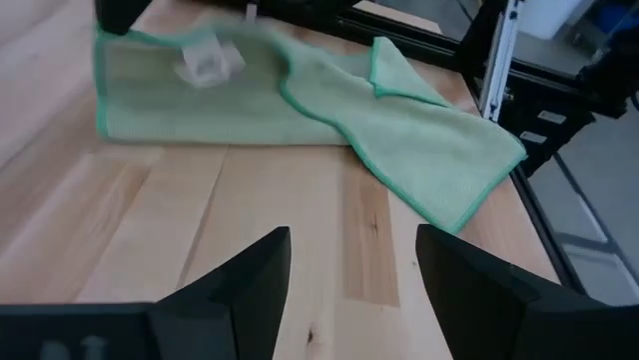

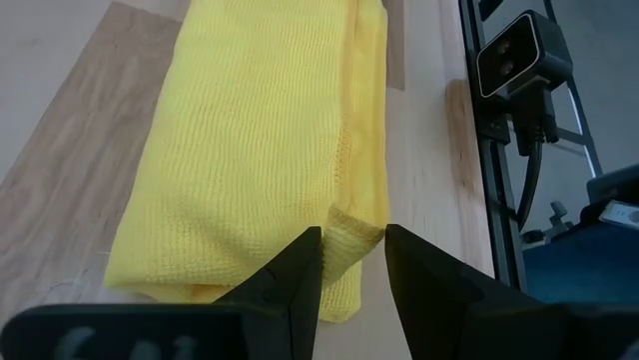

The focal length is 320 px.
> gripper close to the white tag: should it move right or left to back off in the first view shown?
right
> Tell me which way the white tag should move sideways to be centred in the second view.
left
